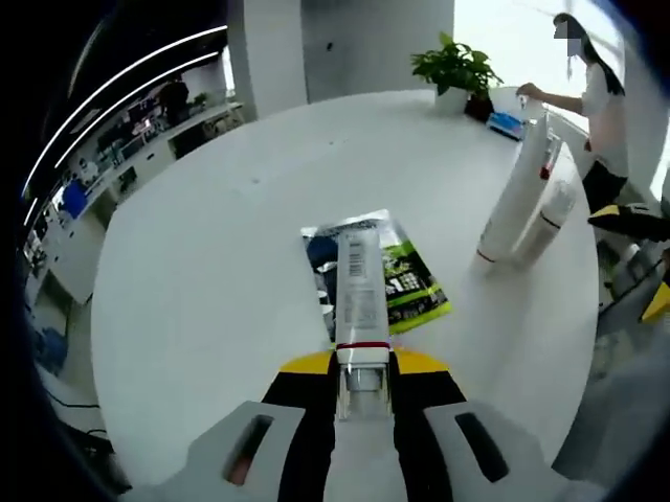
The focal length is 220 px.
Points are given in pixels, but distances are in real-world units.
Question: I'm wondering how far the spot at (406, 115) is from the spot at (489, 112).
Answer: 40.4 cm

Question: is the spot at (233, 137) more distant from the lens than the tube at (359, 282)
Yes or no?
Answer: Yes

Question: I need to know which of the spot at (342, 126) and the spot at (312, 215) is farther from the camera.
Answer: The spot at (342, 126)

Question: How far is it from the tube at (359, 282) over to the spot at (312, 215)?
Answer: 19.0 cm

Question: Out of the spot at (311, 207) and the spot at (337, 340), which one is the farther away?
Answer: The spot at (311, 207)

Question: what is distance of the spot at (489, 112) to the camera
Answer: 66.0 cm

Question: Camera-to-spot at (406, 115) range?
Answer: 64.4 cm

